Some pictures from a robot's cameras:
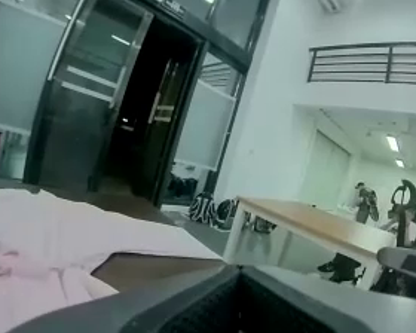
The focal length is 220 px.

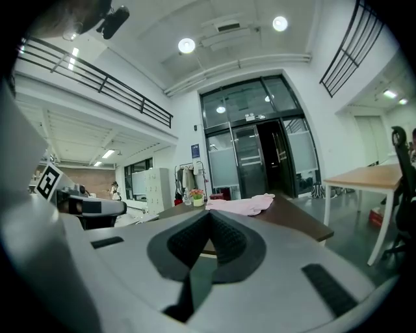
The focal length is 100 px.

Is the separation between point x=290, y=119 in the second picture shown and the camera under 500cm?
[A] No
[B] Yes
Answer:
B
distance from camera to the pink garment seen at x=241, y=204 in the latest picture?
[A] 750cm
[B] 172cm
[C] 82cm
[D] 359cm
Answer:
C
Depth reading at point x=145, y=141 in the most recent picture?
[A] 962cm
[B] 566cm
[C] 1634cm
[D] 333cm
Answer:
D
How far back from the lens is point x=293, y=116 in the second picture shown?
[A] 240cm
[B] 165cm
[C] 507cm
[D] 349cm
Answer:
A
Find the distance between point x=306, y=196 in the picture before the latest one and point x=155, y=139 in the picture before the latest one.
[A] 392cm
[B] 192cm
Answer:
A
